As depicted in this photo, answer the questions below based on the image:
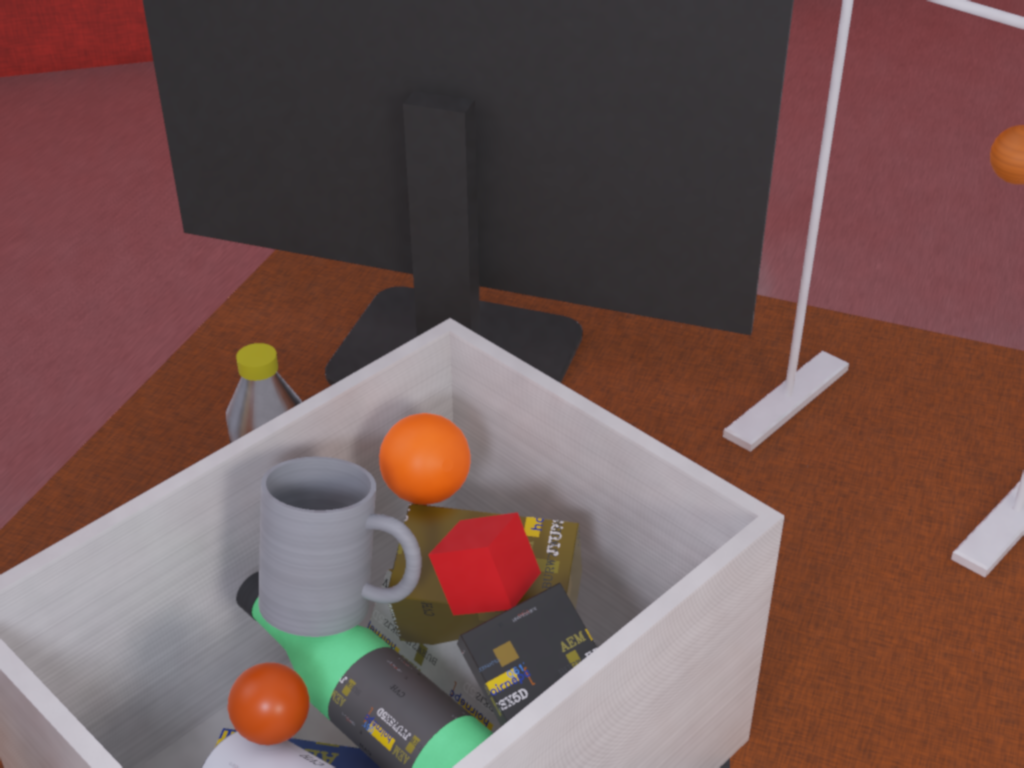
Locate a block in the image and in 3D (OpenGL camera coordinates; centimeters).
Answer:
(485, 564), at (-1.6, -11.1, -84.8)

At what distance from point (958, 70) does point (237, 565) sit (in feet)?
9.55

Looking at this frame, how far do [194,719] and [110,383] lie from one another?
154.6cm

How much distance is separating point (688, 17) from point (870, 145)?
216.6cm

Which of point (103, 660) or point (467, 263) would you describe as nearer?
point (103, 660)

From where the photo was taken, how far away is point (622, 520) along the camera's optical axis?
95.8 cm

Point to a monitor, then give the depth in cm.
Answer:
(485, 153), 119.3 cm

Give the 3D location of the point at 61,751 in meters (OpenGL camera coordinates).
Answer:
(-0.242, -0.197, -0.743)

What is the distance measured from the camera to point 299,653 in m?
0.89

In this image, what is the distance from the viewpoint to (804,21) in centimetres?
363.7

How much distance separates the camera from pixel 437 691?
85.6cm

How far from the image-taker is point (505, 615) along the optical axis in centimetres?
84.3

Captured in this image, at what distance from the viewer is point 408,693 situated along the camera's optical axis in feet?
2.78

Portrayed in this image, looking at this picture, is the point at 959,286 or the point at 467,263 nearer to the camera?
the point at 467,263

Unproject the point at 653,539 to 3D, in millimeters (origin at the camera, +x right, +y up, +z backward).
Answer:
(96, -106, -942)

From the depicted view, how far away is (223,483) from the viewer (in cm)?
90.3

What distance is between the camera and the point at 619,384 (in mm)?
1310

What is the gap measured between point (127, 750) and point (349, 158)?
21.74 inches

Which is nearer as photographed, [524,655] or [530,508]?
[524,655]
